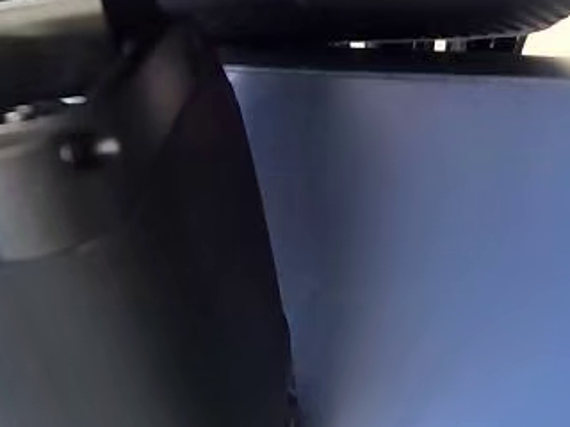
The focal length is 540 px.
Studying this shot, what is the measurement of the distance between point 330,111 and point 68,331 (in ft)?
0.153

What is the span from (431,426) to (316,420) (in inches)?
0.89

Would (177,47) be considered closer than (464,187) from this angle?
Yes

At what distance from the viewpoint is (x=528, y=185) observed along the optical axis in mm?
79

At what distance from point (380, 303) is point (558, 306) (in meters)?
0.030

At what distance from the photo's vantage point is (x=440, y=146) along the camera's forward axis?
8.0 centimetres

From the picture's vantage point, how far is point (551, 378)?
0.094m

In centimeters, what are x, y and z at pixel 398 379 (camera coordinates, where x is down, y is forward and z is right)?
(3.1, 10.2, 2.1)

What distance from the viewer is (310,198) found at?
8.8cm

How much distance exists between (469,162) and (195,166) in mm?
43

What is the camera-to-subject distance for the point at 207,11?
62 millimetres

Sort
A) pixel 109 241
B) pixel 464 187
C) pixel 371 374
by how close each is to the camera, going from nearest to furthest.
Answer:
pixel 109 241 → pixel 464 187 → pixel 371 374

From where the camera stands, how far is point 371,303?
0.312 ft

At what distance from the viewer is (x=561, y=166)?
3.03 inches

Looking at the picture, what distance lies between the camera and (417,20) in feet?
0.211

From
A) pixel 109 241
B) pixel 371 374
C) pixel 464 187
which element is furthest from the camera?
pixel 371 374

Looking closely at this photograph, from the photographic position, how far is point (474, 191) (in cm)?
8.2

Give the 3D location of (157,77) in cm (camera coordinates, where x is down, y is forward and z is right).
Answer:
(-1.4, 5.6, -1.3)

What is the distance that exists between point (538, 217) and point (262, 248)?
43mm

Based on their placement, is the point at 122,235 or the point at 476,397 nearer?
the point at 122,235

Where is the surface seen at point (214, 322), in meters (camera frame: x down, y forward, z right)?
(0.013, 0.065, -0.008)

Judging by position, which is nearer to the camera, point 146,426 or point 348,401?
point 146,426

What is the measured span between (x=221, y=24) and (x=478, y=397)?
80 mm
